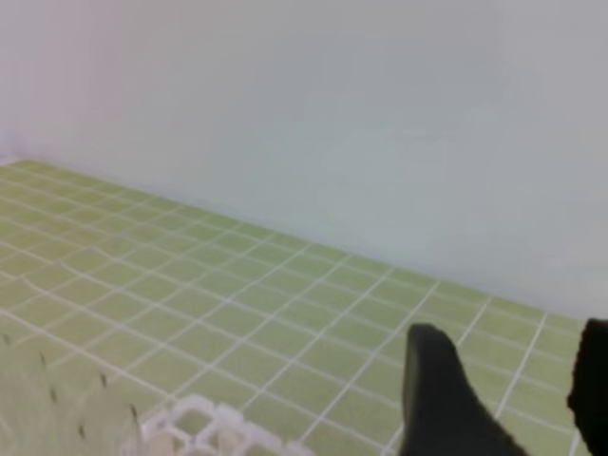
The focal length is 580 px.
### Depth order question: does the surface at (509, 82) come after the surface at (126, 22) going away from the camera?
nope

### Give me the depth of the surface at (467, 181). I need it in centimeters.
Estimated at 50.8 cm.

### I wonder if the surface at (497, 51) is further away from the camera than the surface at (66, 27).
nope

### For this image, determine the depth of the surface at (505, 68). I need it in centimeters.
45.8 cm from the camera.

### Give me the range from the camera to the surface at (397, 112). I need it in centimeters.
The surface at (397, 112) sits about 51.9 cm away.

